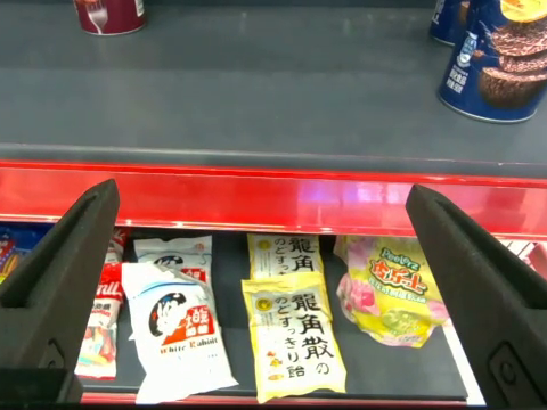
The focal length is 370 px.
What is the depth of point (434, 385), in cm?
45.0
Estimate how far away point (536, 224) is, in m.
0.197
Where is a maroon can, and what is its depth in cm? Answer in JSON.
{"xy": [109, 17], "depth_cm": 30.2}
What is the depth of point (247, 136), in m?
0.208
